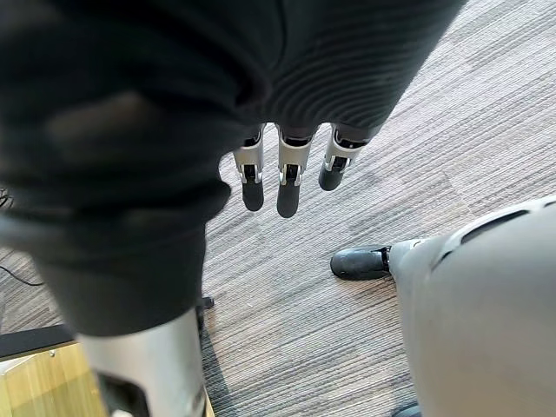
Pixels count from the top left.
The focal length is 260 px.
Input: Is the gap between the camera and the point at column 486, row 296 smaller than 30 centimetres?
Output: Yes.
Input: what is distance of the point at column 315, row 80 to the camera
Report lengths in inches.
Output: 2.4
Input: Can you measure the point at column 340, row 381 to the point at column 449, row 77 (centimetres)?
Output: 65.3
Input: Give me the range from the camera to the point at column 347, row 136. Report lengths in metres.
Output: 0.112
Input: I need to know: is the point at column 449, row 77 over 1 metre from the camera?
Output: No.
